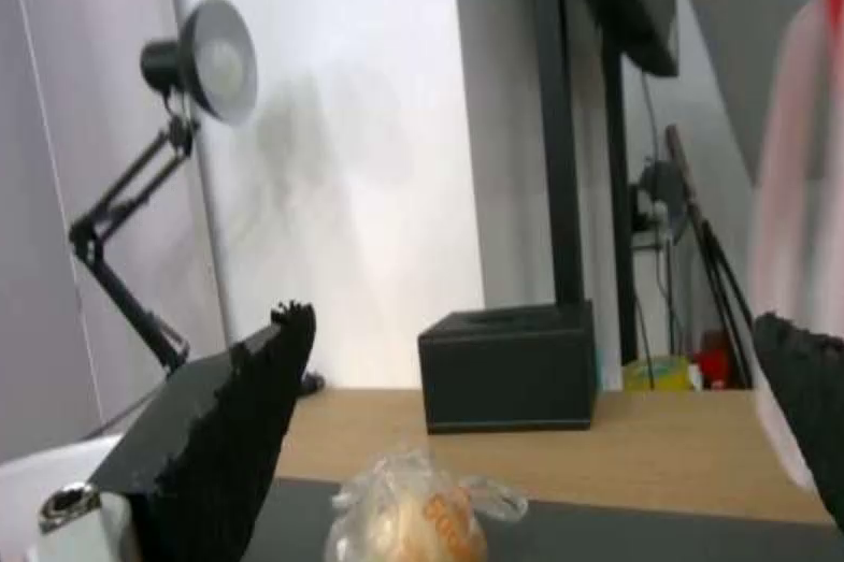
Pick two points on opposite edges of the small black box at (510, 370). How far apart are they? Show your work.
Actual span ≈ 20.1 cm
Edge pixels: (421, 377), (594, 364)
Span in the image = sqrt((594 - 421)^2 + (377 - 364)^2) = 173 px
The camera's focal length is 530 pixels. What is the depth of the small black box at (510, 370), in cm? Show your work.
Distance = focal length * actual span / span in the image = 530 * 20.1 / 173 = 61.6 cm
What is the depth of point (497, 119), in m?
0.81
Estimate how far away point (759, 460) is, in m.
0.47
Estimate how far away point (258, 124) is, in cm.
90.4
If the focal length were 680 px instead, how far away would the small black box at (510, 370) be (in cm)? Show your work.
Distance = focal length * actual span / span in the image = 680 * 20.1 / 173 = 79.0 cm
